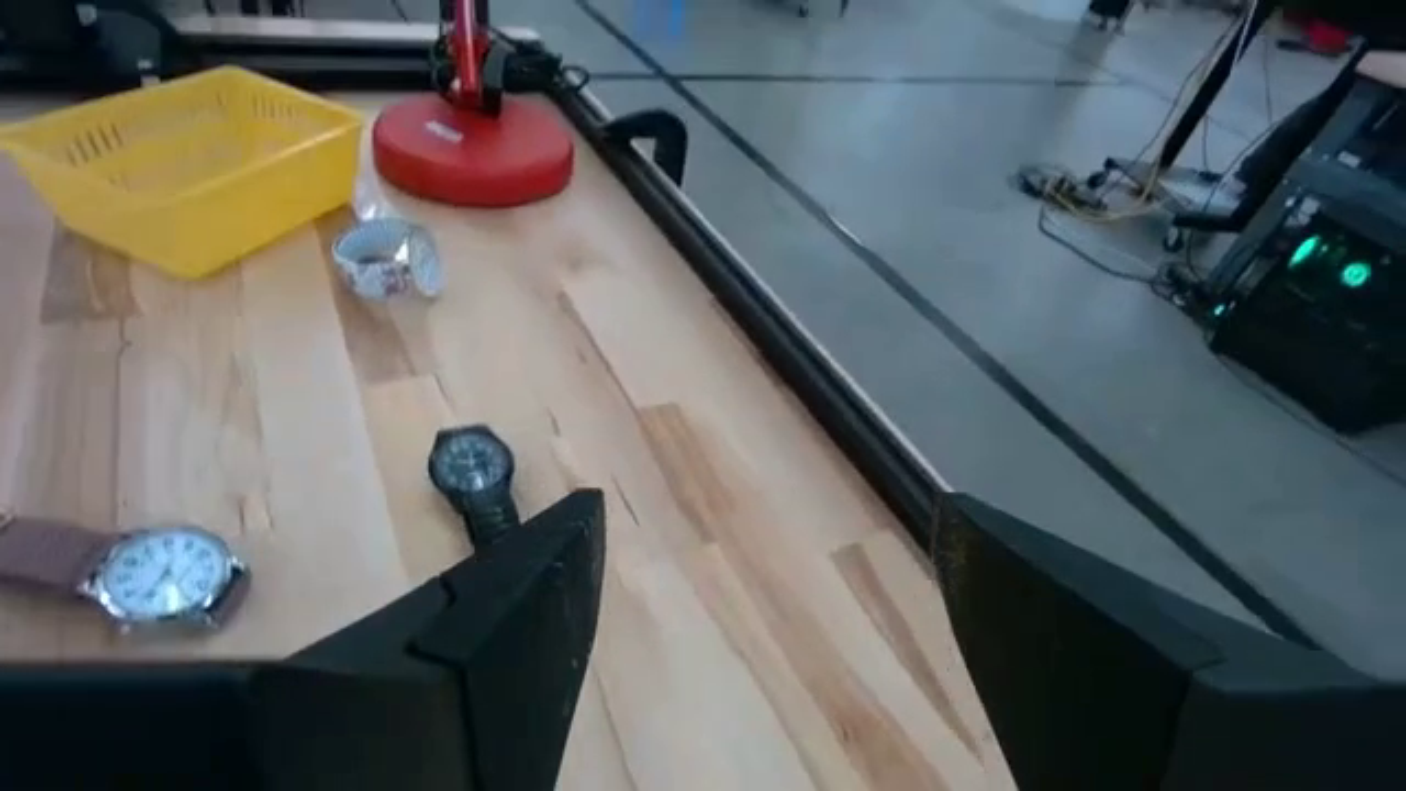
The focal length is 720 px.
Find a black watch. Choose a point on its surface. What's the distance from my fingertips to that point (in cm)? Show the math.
Where the fingertips would meet: pixel (773, 519), depth: about 10.9 cm
Black watch: pixel (475, 475), depth: about 31.7 cm
Ahead = object depth - fingertip depth = 31.7 - 10.9 = 20.8 cm
Right of the fingertips: about -11.2 cm
Down from the fingertips: about 1.6 cm
Straight-line distance = sqrt(ahead^2 + right^2 + down^2) = sqrt(20.8^2 + (-11.2)^2 + 1.6^2) = 23.7 cm
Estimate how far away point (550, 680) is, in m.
0.081
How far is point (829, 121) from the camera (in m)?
3.223
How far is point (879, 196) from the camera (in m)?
2.751
